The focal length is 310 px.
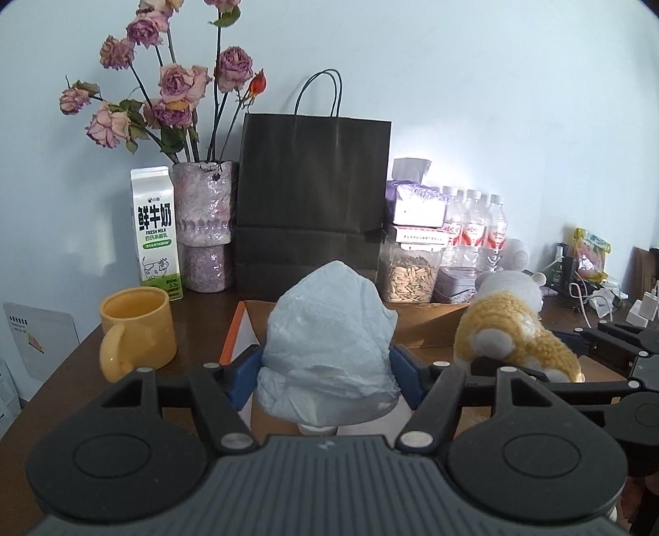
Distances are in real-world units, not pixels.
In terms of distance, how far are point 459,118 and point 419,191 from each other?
0.261 metres

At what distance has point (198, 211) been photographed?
19.17 inches

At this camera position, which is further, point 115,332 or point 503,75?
point 503,75

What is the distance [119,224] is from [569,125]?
1.208 m

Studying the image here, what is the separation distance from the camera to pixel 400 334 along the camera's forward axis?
41.3cm

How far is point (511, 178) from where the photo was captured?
626mm

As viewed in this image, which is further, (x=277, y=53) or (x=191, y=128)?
(x=277, y=53)

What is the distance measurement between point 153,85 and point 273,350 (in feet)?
2.211

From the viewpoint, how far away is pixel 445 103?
56.2 centimetres

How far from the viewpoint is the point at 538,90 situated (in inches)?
21.60

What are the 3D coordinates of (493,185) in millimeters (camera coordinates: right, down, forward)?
(391, -211, 631)

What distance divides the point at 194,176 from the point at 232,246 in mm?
155

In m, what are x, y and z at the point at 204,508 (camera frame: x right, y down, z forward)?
(-0.020, 0.039, 0.037)

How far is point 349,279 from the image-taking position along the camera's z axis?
168 millimetres

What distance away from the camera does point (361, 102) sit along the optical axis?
55.6 cm

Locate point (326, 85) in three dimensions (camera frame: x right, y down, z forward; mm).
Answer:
(-2, -381, 534)

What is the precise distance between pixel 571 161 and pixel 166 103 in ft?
3.130

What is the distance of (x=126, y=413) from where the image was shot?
59 millimetres

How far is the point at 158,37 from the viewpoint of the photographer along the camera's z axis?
29.3cm

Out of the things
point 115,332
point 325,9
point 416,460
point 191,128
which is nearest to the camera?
point 416,460

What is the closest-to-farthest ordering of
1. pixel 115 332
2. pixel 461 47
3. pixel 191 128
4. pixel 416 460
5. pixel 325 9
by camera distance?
pixel 416 460, pixel 115 332, pixel 191 128, pixel 325 9, pixel 461 47

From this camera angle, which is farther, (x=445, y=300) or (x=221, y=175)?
(x=445, y=300)

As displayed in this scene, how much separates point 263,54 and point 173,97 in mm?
270
